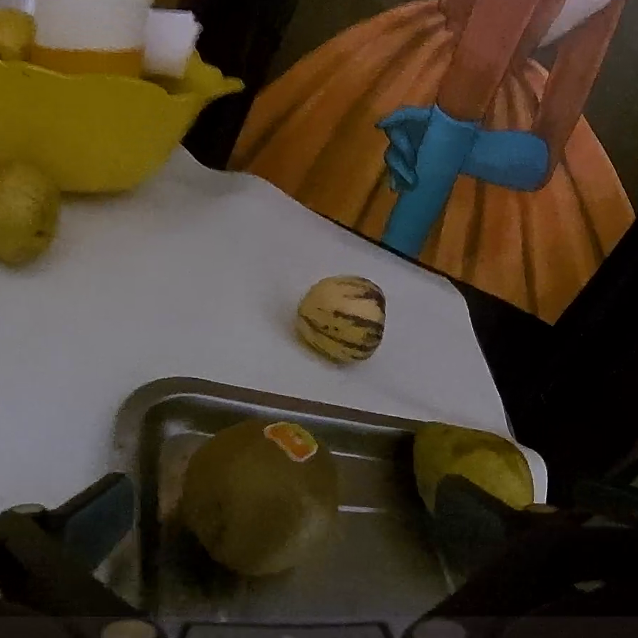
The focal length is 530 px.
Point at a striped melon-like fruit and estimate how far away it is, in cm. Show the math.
Location: (341, 316)
Edges: (296, 317), (384, 320)
Apparent span = √((384 - 296)² + (320 - 317)²) = 88 px
Real span ≈ 5.1 cm
Distance = focal length · real span / apparent span = 530 · 5.1 / 88 = 30.7 cm
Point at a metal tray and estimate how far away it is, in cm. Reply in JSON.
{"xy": [384, 570], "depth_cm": 21.4}
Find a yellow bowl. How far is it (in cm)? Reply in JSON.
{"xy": [94, 131], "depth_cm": 28.1}
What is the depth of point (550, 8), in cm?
51.5
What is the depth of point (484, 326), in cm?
82.9
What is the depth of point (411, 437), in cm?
27.0
